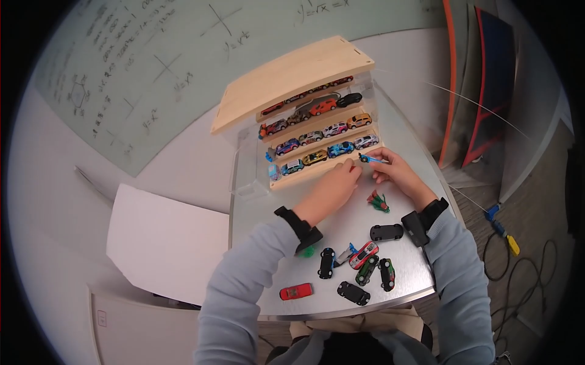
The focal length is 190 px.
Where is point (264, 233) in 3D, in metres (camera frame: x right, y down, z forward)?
(-0.051, 0.072, 0.310)

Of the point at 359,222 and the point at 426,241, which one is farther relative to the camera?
the point at 359,222

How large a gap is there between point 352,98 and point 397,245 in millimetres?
363

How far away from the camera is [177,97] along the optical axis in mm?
586

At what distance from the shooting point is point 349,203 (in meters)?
0.422

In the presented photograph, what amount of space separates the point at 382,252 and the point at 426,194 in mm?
144

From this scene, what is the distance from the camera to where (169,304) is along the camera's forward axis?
1.474m

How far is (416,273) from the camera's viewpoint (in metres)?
0.282

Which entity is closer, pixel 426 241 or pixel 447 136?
pixel 426 241

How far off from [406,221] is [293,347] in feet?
1.134

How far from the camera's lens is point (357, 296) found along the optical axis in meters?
0.298

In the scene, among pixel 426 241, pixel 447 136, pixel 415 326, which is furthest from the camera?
pixel 447 136

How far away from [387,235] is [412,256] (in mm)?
71

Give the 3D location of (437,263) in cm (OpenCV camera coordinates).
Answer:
(26.1, 13.2, 24.8)

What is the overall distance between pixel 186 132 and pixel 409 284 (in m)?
0.992

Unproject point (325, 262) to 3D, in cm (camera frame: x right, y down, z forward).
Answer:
(6.3, 14.5, 35.8)

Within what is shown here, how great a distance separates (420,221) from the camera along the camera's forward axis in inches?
11.41

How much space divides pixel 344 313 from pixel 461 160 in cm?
113.4

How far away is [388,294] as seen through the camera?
0.941 ft

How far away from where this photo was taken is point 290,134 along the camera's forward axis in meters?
0.598

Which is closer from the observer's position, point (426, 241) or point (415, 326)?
point (426, 241)

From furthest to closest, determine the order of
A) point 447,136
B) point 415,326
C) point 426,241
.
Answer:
point 447,136, point 415,326, point 426,241

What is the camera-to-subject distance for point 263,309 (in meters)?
0.454
